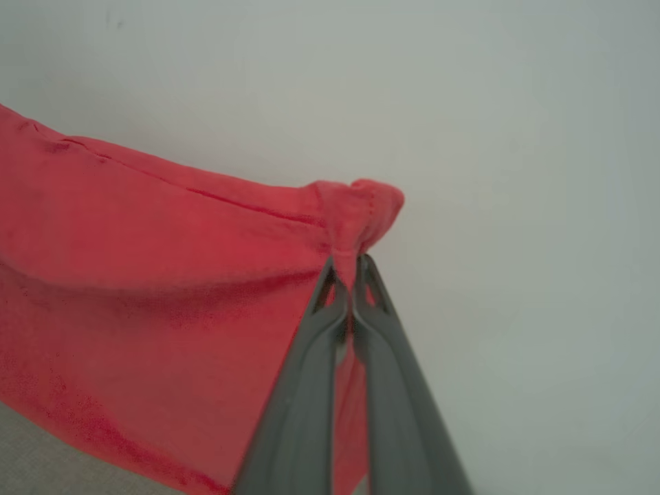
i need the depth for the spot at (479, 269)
roughly 241 millimeters
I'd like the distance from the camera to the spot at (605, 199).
roughly 193 millimeters
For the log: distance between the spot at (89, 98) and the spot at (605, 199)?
roughly 391 millimeters
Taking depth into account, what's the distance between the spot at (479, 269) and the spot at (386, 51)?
roughly 159 millimeters
